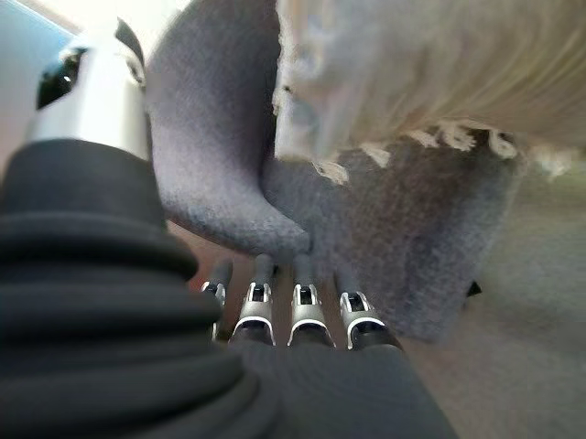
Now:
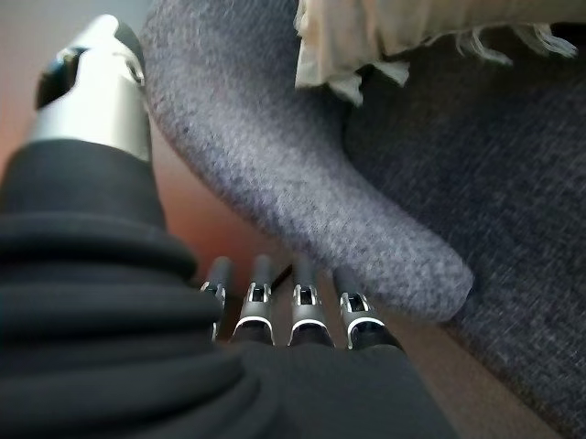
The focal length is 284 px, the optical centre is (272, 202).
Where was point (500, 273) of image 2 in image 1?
[321, 234]
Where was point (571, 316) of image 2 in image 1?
[344, 244]
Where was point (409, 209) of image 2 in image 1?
[288, 213]
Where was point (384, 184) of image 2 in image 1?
[277, 202]
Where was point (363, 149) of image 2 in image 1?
[268, 183]
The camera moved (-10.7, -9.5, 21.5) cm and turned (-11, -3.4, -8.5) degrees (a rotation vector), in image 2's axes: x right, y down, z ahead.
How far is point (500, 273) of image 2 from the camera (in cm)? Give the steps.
Same point in image 1: (321, 234)
Lens distortion: too large to triangulate
Estimated depth: about 28.5 cm
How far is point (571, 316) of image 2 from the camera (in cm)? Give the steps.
Same point in image 1: (344, 244)
Lens distortion: too large to triangulate
Estimated depth: about 23.7 cm
